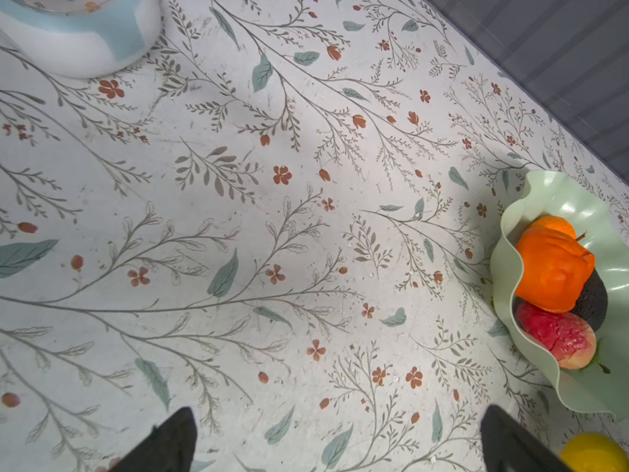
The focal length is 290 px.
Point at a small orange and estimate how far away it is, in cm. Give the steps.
Location: (553, 222)
Edges: (537, 219), (574, 229)
Apparent size = √((574 − 537)² + (229 − 219)²) = 38 px
Actual size ≈ 4.0 cm
Depth = focal length × actual size ÷ apparent size = 290 × 4.0 ÷ 38 = 30.5 cm
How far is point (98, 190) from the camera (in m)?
0.187
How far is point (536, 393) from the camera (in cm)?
30.6
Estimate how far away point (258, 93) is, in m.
0.252
